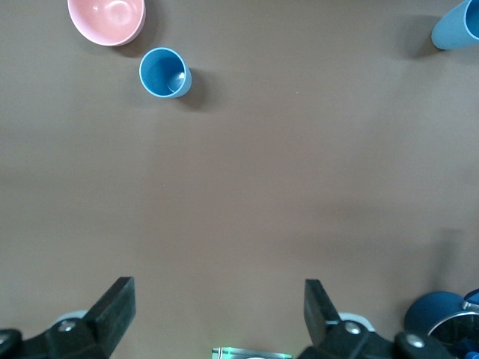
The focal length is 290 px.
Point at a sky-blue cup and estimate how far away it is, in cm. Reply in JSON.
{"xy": [165, 75], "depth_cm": 56.6}
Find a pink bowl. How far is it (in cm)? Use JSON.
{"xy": [110, 22], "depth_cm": 55.1}
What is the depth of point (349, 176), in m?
0.608
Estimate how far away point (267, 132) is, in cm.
59.5
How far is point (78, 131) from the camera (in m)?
0.608
